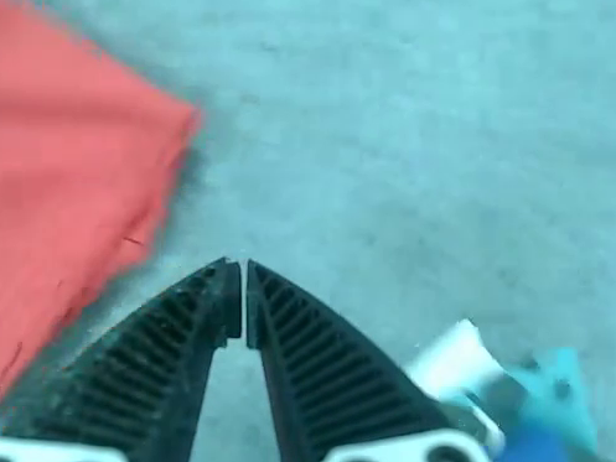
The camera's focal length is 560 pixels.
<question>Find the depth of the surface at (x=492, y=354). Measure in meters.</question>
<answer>About 0.265 meters.</answer>
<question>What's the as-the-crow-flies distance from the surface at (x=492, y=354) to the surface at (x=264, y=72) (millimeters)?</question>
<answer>About 165 millimeters.</answer>
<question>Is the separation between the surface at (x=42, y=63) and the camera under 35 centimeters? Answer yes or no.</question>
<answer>Yes.</answer>
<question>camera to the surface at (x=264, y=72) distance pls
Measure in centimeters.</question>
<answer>About 21.7 centimeters.</answer>
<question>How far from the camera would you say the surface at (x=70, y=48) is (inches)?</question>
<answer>About 7.7 inches.</answer>
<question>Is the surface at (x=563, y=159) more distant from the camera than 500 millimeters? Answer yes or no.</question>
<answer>No.</answer>
